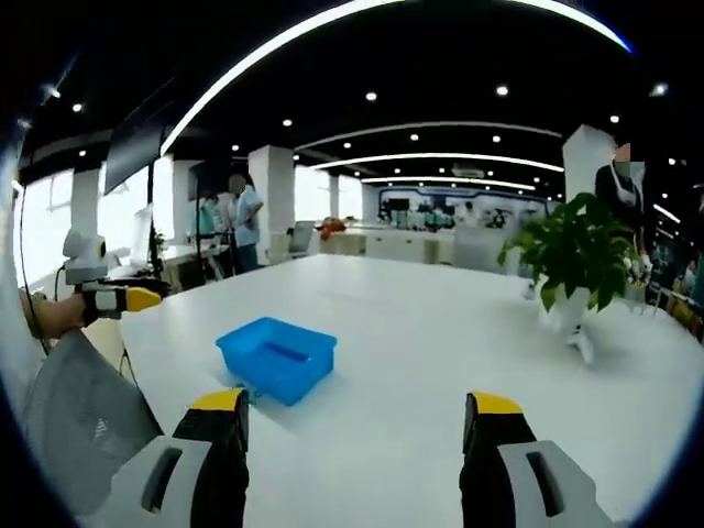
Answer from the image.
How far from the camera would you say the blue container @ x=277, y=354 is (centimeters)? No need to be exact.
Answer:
35
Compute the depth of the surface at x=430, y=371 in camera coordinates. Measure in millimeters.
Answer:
328
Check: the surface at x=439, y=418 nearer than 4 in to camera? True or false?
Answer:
false
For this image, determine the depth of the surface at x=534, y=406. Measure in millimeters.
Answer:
223
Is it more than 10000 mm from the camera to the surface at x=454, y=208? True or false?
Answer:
false
